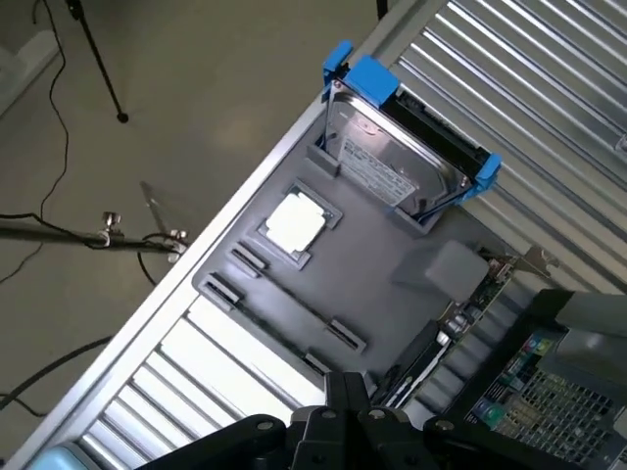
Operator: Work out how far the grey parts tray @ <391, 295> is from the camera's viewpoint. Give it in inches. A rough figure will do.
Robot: 14 inches
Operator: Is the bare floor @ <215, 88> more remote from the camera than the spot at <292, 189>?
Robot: yes
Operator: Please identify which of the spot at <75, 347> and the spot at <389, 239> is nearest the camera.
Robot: the spot at <389, 239>
